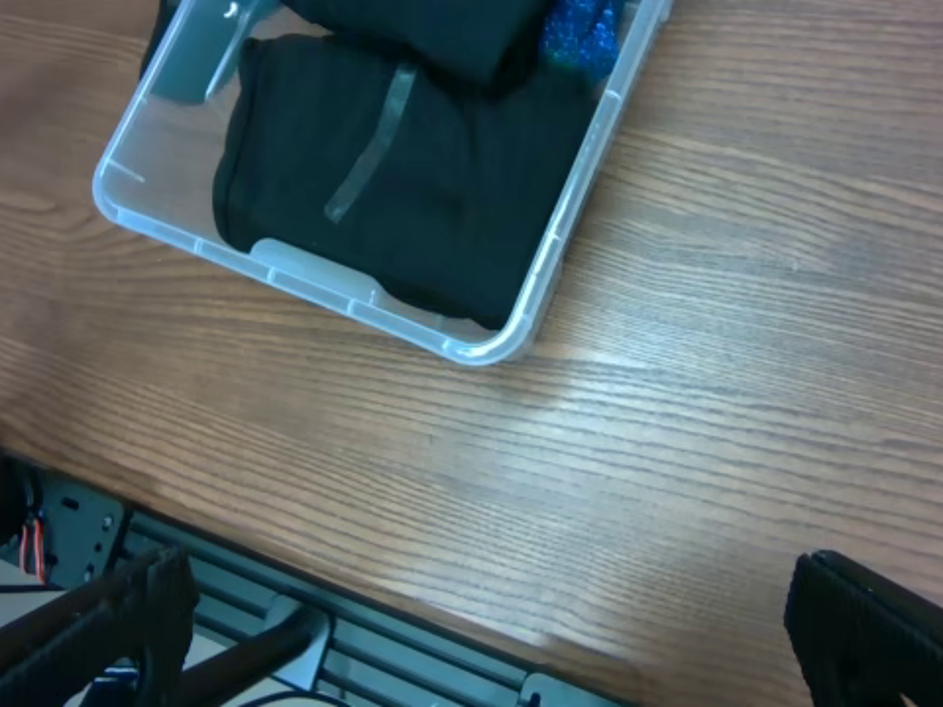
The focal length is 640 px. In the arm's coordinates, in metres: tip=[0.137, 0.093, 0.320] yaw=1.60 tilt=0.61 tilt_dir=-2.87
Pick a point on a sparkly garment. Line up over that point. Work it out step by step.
Sparkly garment: at (580, 46)
Going straight down, the gripper lands at: (576, 485)
Error right in the picture: about 0.009 m
Error up in the picture: about 0.268 m
Picture right, in the arm's axes = (cos(yaw), sin(yaw)) = (cos(1.60), sin(1.60)) = (-0.029, 1.000)
Picture up, in the arm's axes = (-sin(yaw), cos(yaw)) = (-1.000, -0.029)
Move = error right * picture right + error up * picture up = 0.009 * (-0.029, 1.000) + 0.268 * (-1.000, -0.029) = (-0.268, 0.001) m
Target = tip + move = (0.137, 0.093) + (-0.268, 0.001) = (-0.131, 0.094) m
Length of the move = sqrt((-0.268)^2 + 0.001^2) = 0.268 m
Already lined up (within 0.02 m)? 0.268 >= 0.02, so no
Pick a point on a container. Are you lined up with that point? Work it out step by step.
Container: at (156, 167)
Going straight down, the gripper lands at: (576, 485)
Error right in the picture: about -0.254 m
Error up in the picture: about 0.195 m
Picture right, in the arm's axes = (cos(yaw), sin(yaw)) = (cos(1.60), sin(1.60)) = (-0.029, 1.000)
Picture up, in the arm's axes = (-sin(yaw), cos(yaw)) = (-1.000, -0.029)
Move = error right * picture right + error up * picture up = -0.254 * (-0.029, 1.000) + 0.195 * (-1.000, -0.029) = (-0.188, -0.260) m
Target = tip + move = (0.137, 0.093) + (-0.188, -0.260) = (-0.051, -0.167) m
Length of the move = sqrt((-0.188)^2 + (-0.260)^2) = 0.321 m
Lined up (within 0.02 m)? 0.321 >= 0.02, so no
